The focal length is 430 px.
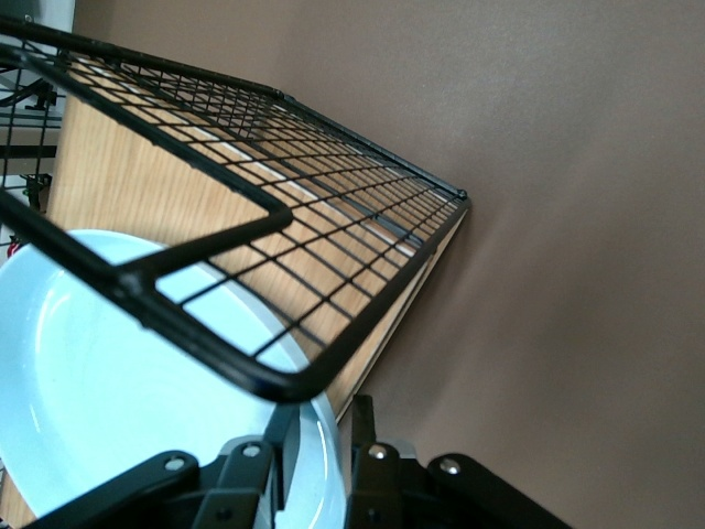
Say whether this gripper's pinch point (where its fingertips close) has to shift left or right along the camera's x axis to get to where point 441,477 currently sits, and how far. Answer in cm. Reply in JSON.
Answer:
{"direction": "right", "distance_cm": 3.2}

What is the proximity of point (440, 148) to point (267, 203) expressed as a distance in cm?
20.3

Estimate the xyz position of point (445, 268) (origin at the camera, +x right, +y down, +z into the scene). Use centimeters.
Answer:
(6.3, 0.2, 29.9)

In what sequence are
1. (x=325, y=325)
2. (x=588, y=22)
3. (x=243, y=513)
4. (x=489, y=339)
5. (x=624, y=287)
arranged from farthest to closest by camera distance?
(x=489, y=339) → (x=624, y=287) → (x=588, y=22) → (x=325, y=325) → (x=243, y=513)

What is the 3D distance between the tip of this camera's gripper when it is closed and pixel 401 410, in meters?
0.19

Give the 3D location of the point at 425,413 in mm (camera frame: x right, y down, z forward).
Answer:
(55, 116, 333)

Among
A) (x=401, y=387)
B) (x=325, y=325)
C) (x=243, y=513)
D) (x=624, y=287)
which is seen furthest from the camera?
(x=401, y=387)

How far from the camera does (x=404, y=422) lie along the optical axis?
0.34 m

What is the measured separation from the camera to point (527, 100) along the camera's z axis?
256 mm

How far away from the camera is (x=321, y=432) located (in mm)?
149

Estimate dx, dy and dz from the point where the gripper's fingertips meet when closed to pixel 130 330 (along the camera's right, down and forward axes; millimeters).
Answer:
(-84, -33, 16)

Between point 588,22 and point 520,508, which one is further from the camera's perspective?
point 588,22

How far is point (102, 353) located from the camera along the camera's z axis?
18.9cm

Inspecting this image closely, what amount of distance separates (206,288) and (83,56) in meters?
0.14

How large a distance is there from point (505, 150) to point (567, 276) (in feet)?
0.30

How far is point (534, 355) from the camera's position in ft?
0.96

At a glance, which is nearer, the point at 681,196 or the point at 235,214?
the point at 235,214

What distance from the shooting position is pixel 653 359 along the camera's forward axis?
0.27 m

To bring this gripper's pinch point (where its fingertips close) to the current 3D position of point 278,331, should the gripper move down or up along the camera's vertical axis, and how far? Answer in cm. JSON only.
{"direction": "up", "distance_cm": 3.7}

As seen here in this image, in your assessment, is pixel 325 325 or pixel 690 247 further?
pixel 690 247

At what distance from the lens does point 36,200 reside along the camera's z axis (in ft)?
1.25

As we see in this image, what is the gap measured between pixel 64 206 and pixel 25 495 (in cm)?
14.6

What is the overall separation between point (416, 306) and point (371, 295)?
0.22 meters

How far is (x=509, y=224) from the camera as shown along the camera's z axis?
0.910 feet

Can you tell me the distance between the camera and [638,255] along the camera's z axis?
0.26 m

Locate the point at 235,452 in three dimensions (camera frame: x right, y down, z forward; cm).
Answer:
(-3.3, 5.1, 11.7)

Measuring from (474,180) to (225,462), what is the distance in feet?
0.74
